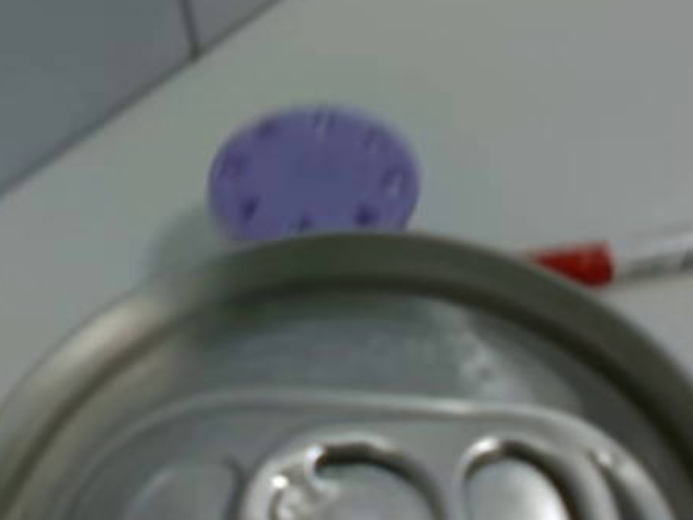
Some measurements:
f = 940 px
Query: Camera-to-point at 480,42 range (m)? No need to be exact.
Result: 0.50 m
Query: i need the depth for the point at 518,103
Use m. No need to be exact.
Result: 0.47 m
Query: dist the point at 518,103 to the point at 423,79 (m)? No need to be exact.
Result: 0.05 m
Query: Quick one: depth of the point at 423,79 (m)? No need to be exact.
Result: 0.48 m
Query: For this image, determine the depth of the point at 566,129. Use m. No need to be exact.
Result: 0.46 m
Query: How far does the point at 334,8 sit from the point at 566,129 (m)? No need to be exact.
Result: 0.15 m
